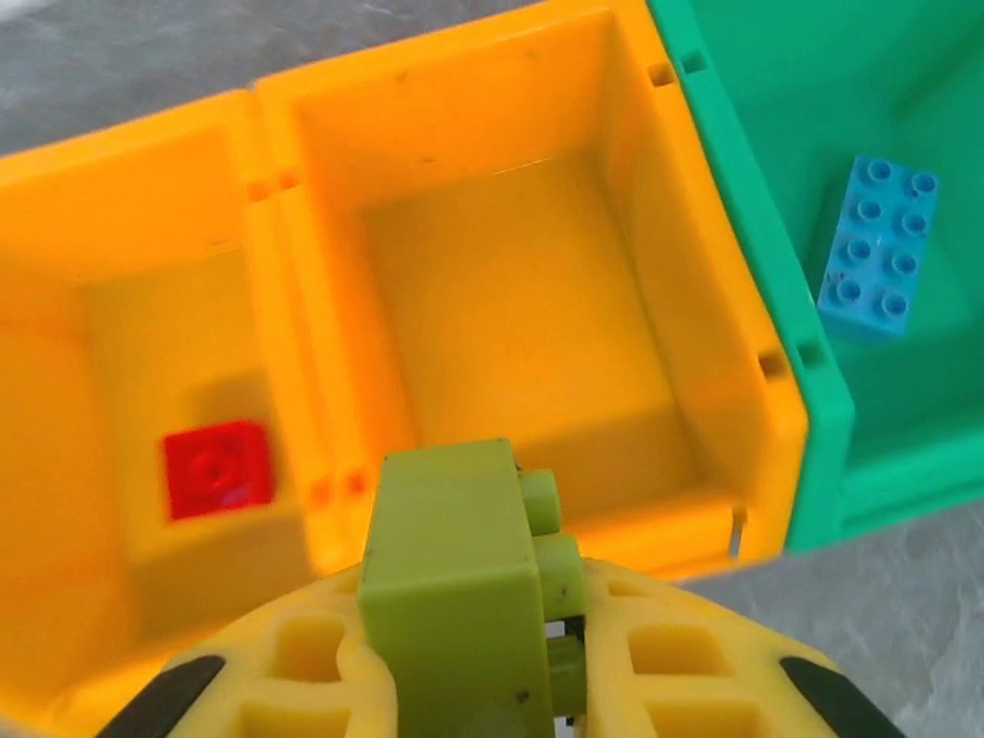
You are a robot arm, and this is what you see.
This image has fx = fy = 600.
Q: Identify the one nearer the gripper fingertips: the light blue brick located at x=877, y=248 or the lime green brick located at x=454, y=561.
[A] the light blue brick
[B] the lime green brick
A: [B] the lime green brick
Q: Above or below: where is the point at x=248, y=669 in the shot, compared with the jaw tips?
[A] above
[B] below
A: [B] below
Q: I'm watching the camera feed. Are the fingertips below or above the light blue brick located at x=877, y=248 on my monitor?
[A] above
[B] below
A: [B] below
